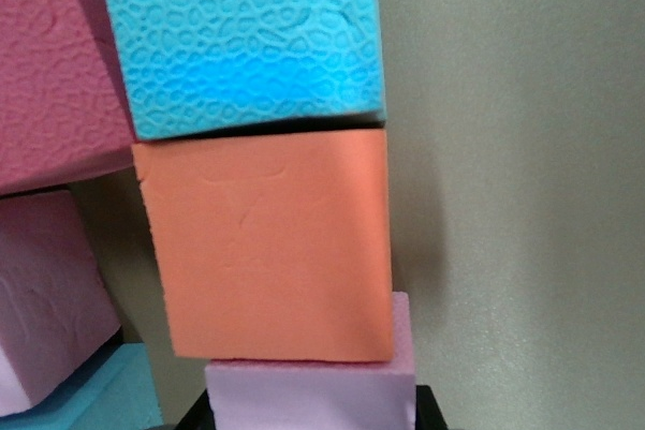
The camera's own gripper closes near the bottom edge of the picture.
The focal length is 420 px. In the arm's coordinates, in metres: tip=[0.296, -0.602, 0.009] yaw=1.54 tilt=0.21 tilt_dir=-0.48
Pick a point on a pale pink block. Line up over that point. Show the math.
Pale pink block: at (58, 316)
Going straight down, the gripper lands at: (320, 414)
Error right in the image ≈ -0.089 m
Error up in the image ≈ 0.046 m
Image right, in the arm's axes = (cos(yaw), sin(yaw)) = (cos(1.54), sin(1.54)) = (0.031, 1.000)
Image up, in the arm's axes = (-sin(yaw), cos(yaw)) = (-1.000, 0.031)
Move = error right × image right + error up × image up = -0.089 × (0.031, 1.000) + 0.046 × (-1.000, 0.031) = (-0.049, -0.088) m
Target = tip + move = (0.296, -0.602) + (-0.049, -0.088) = (0.247, -0.690) m
Length of the move = √((-0.049)² + (-0.088)²) = 0.101 m
Lined up to begin with (within 0.02 m)? 0.101 ≥ 0.02, so no
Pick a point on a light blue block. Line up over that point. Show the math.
Light blue block: at (213, 62)
Going straight down, the gripper lands at: (320, 414)
Error right in the image ≈ -0.014 m
Error up in the image ≈ 0.122 m
Image right, in the arm's axes = (cos(yaw), sin(yaw)) = (cos(1.54), sin(1.54)) = (0.031, 1.000)
Image up, in the arm's axes = (-sin(yaw), cos(yaw)) = (-1.000, 0.031)
Move = error right × image right + error up × image up = -0.014 × (0.031, 1.000) + 0.122 × (-1.000, 0.031) = (-0.122, -0.010) m
Target = tip + move = (0.296, -0.602) + (-0.122, -0.010) = (0.174, -0.612) m
Length of the move = √((-0.122)² + (-0.010)²) = 0.122 m
Lined up to begin with (within 0.02 m)? 0.122 ≥ 0.02, so no
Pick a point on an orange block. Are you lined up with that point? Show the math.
Orange block: at (270, 223)
Going straight down, the gripper lands at: (320, 414)
Error right in the image ≈ -0.003 m
Error up in the image ≈ 0.086 m
Image right, in the arm's axes = (cos(yaw), sin(yaw)) = (cos(1.54), sin(1.54)) = (0.031, 1.000)
Image up, in the arm's axes = (-sin(yaw), cos(yaw)) = (-1.000, 0.031)
Move = error right × image right + error up × image up = -0.003 × (0.031, 1.000) + 0.086 × (-1.000, 0.031) = (-0.086, 0.000) m
Target = tip + move = (0.296, -0.602) + (-0.086, 0.000) = (0.210, -0.602) m
Length of the move = √((-0.086)² + 0.000²) = 0.086 m
Lined up (within 0.02 m)? 0.086 ≥ 0.02, so no
